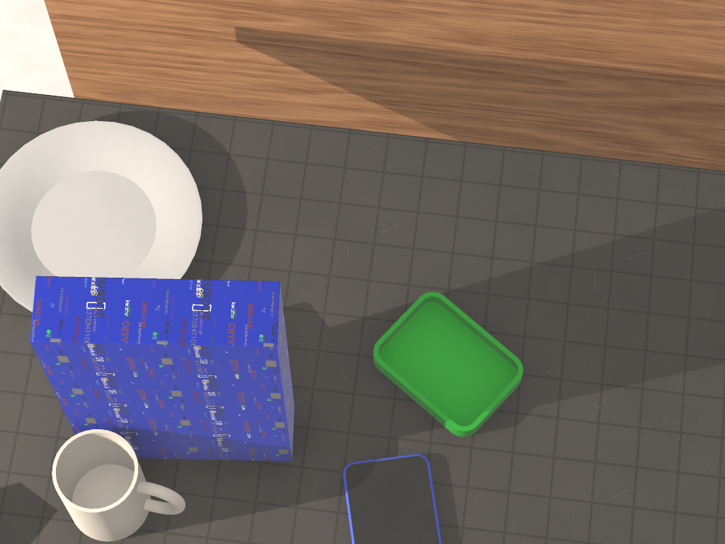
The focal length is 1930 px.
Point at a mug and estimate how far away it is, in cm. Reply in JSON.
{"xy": [104, 480], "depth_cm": 165.4}
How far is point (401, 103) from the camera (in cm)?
208.3
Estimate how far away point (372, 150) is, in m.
1.77
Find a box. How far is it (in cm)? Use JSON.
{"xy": [170, 363], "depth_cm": 142.8}
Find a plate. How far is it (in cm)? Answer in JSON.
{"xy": [95, 208], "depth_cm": 174.7}
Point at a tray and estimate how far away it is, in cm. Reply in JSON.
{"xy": [447, 364], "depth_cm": 169.3}
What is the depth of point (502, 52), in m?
1.95
